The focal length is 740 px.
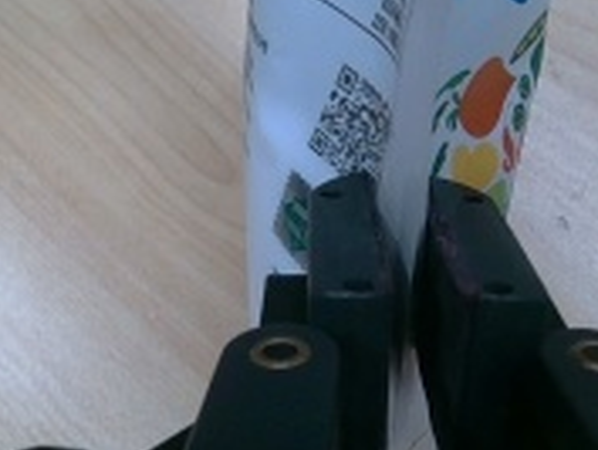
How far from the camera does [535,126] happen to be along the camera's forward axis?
0.20 meters

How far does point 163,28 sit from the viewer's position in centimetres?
21.0

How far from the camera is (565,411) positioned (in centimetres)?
6.5

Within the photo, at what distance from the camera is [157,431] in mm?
185

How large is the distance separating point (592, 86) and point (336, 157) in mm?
117

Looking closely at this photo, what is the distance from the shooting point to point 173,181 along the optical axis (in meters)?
0.20

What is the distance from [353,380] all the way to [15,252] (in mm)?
145

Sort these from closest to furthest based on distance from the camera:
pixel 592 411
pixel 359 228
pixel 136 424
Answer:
1. pixel 592 411
2. pixel 359 228
3. pixel 136 424

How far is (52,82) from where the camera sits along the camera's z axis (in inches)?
8.21

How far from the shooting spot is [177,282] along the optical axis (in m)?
0.19

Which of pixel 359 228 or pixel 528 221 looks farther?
pixel 528 221

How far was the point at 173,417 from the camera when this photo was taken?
0.18 metres

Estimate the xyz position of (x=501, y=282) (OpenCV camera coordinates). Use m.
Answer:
(0.021, 0.006, 0.077)

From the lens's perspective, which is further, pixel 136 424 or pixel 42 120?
pixel 42 120

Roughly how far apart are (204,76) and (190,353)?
76 mm

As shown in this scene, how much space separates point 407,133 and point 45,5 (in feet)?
0.53

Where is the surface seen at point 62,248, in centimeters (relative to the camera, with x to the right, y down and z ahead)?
(-6.2, 0.6, 19.7)

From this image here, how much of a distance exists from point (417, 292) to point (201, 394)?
0.351 feet

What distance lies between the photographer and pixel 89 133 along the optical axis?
204 mm

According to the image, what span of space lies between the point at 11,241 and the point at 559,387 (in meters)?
0.17

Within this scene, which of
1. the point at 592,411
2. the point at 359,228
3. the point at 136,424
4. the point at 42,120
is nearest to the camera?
the point at 592,411

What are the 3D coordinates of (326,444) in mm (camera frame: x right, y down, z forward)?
(2, 18, 60)
